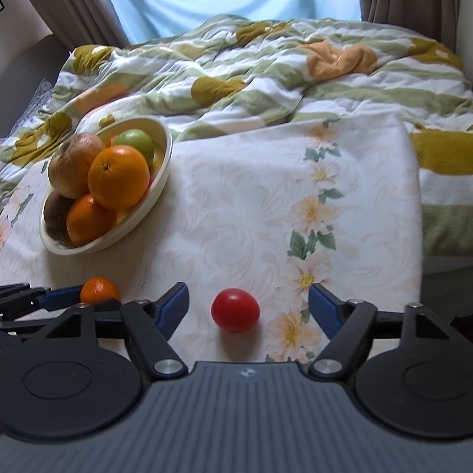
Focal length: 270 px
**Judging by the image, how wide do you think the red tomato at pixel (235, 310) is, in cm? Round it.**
The red tomato at pixel (235, 310): about 3 cm.

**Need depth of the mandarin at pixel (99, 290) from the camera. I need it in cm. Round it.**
Somewhere near 19 cm.

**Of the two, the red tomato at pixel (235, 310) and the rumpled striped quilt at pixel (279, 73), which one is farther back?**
That's the rumpled striped quilt.

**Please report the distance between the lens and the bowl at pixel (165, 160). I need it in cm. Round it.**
About 24 cm.

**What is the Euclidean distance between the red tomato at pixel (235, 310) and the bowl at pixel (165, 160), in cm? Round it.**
15 cm or so.

